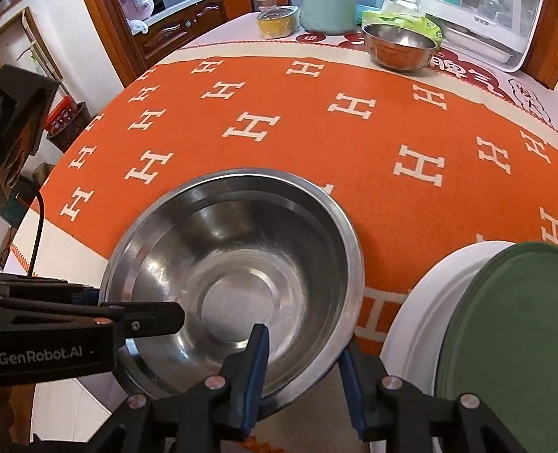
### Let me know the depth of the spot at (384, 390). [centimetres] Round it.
7

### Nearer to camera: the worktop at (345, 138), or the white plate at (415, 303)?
white plate

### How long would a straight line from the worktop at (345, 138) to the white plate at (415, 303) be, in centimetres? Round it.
17

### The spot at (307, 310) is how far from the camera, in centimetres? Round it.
15

